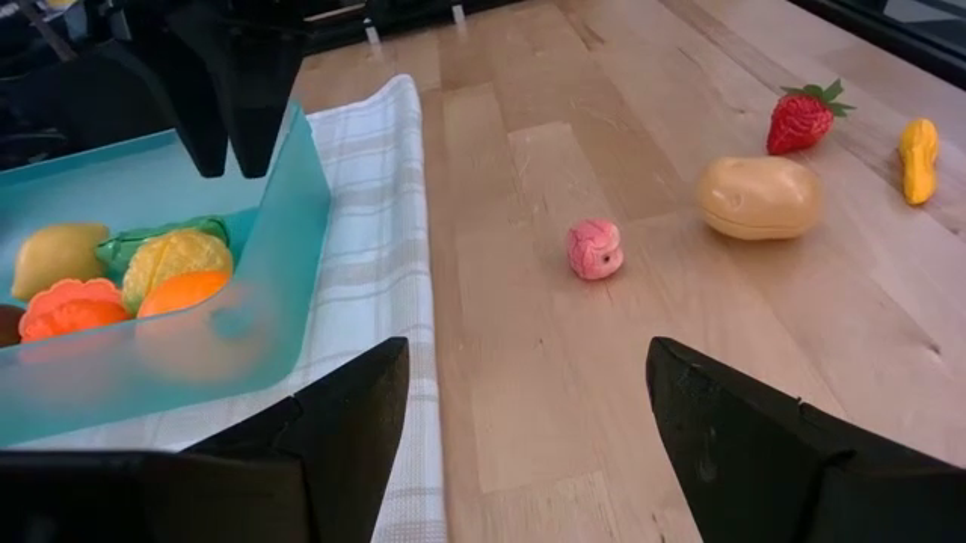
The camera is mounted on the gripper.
If someone pokes the left side of the tan plastic potato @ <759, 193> from the camera's perspective, does it slide closer or farther with respect to the small pink toy fruit @ <595, 254>?
[A] farther
[B] closer
-> [A] farther
If a left-to-right scan line sweeps across the photo, does it pass the gripper before or after the tan plastic potato?
[A] after
[B] before
-> [B] before
To carry something from the small pink toy fruit @ <595, 254> over to the red strawberry @ <806, 112>, which direction in the camera image does the arm travel, right or left?
[A] left
[B] right
-> [B] right
